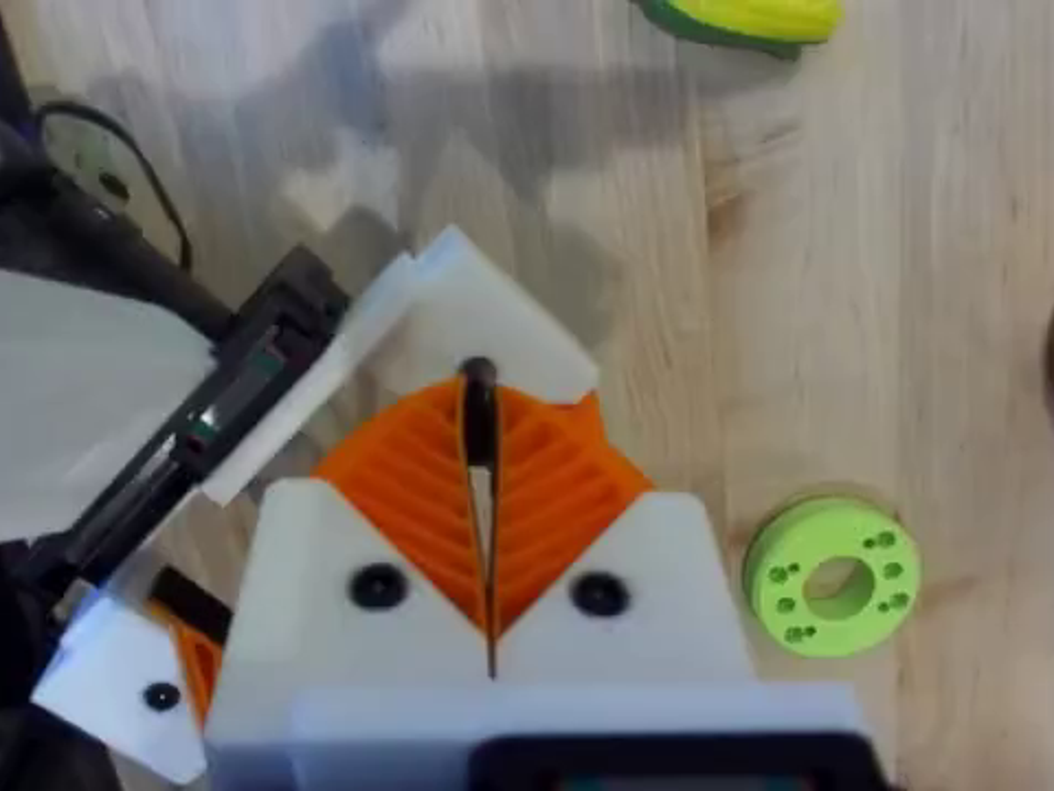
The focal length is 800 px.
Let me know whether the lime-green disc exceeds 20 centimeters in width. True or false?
false

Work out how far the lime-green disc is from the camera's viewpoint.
40.5 centimeters

